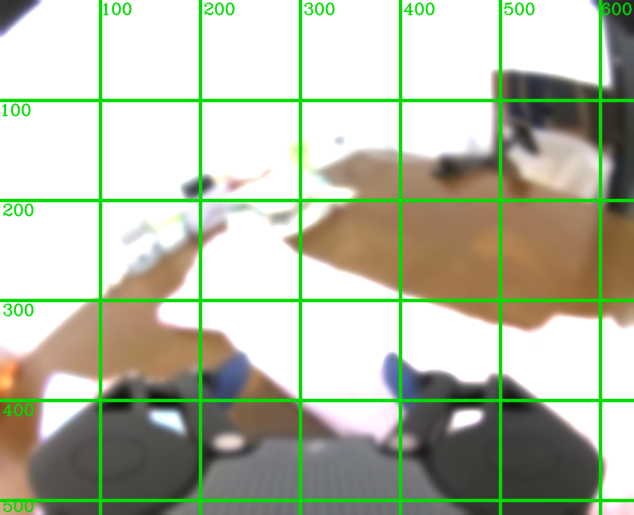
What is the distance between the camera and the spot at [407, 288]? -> It's roughly 27.3 cm from the lens.
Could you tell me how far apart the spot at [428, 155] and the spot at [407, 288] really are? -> Roughly 76.9 cm in a straight line.
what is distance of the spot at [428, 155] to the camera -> Close to 84.9 cm.
